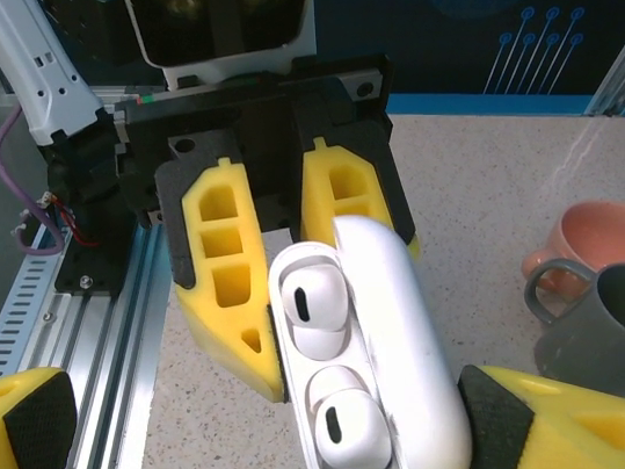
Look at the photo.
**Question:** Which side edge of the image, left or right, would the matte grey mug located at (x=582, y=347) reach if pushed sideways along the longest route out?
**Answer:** left

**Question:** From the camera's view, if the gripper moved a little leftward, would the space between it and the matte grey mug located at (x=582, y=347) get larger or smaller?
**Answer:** larger

